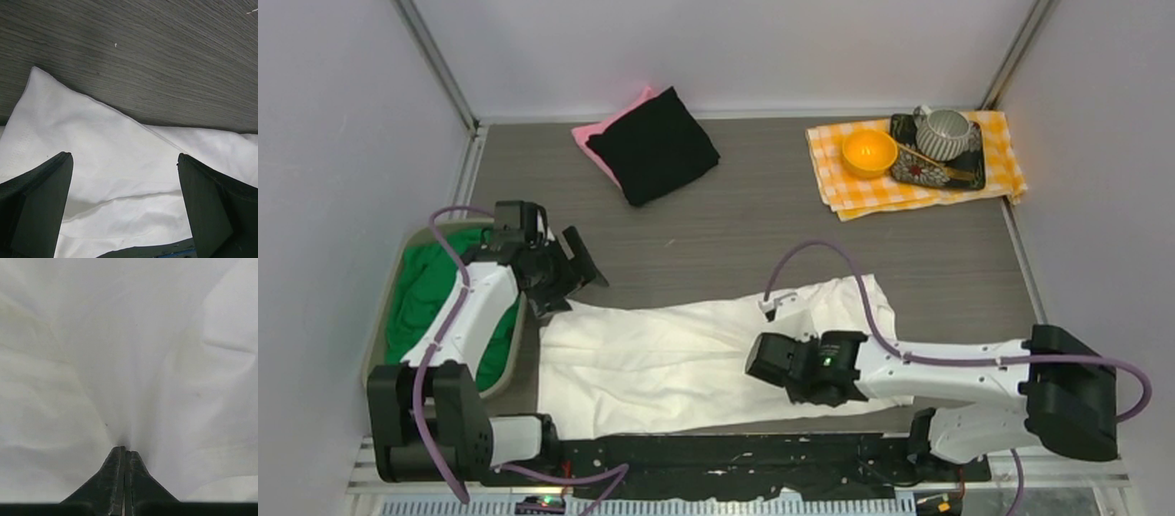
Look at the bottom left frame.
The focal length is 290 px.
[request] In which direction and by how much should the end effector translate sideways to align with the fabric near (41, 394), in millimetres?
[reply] left: 47 mm
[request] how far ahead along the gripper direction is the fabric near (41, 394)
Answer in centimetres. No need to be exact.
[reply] 3 cm
